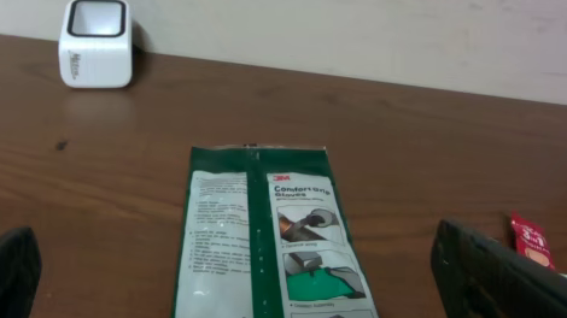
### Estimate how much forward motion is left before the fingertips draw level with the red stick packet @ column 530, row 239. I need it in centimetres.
18.8

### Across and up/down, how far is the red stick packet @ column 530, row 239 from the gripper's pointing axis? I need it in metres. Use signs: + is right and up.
[0.257, -0.163]

